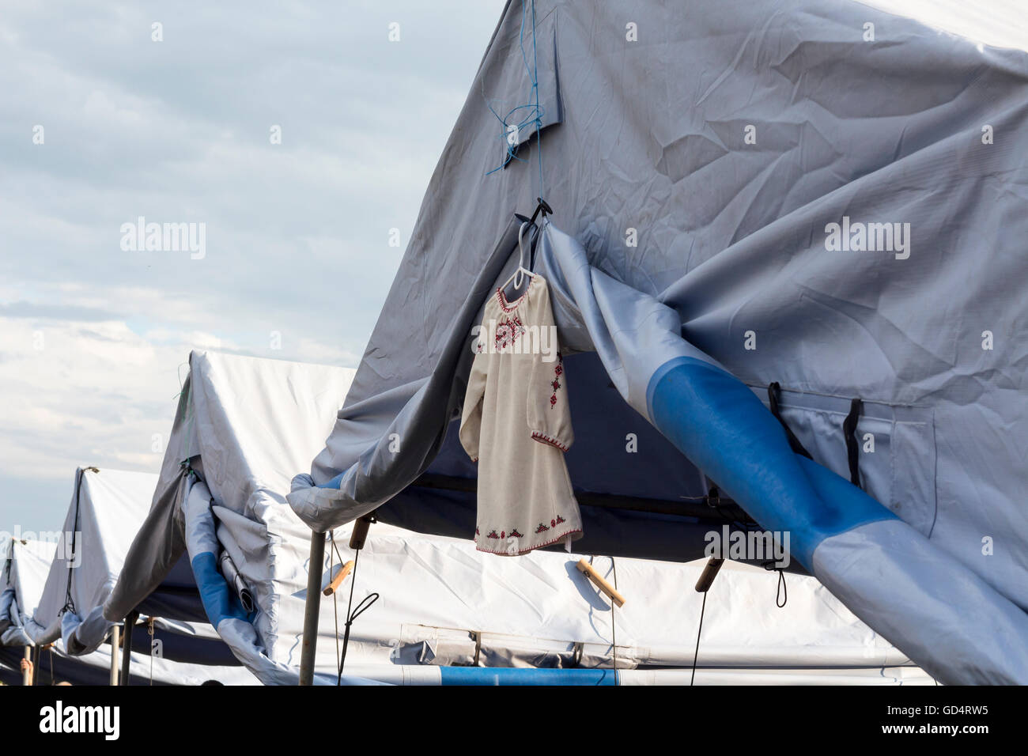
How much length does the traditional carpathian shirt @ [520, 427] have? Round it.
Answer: About 0.8m, I think.
